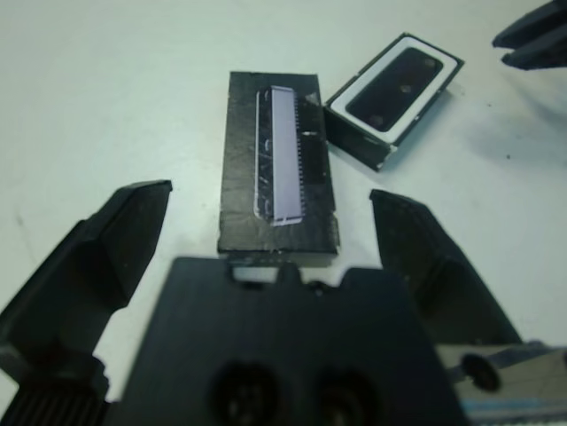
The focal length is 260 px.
Input: How far is pixel (184, 225) from me, looking through this camera (cm)? Tell me briefly.
Output: Its depth is about 14.1cm.
Input: How far is pixel (446, 154) from me, looking through this camera (cm)? Tell me briefly.
Output: Its depth is about 17.1cm.
Input: How far is pixel (96, 49) from me, looking through this camera (cm)? Tell me briefly.
Output: Its depth is about 19.3cm.
Input: How far is pixel (340, 160) from me, looking through this camera (cm)? Tell me briefly.
Output: Its depth is about 16.5cm.
Input: How far is pixel (87, 248) from me, looking through this camera (cm)? Tell me briefly.
Output: Its depth is about 6.7cm.
Input: How far is pixel (204, 94) from me, looking through this camera (cm)? Tell me briefly.
Output: Its depth is about 18.1cm.
Input: Would you say pixel (183, 85) sits under 8cm away from the camera? Yes or no?
Output: no
